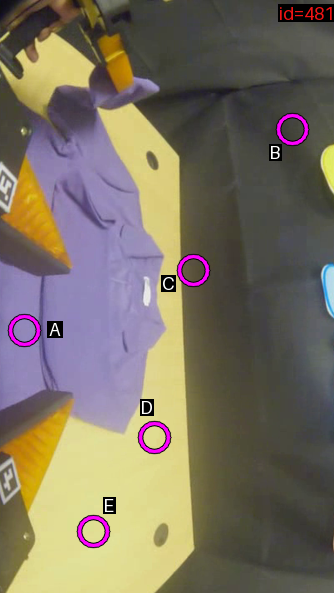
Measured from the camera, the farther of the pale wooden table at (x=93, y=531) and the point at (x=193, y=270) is the point at (x=193, y=270).
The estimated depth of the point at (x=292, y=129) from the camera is 60.3 centimetres.
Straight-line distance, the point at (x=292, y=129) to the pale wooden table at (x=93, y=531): 105.7 centimetres.
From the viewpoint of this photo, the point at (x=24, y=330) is 26.4 centimetres away.
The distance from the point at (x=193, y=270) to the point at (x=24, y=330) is 48.1 centimetres.
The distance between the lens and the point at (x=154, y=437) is 44.3 centimetres.
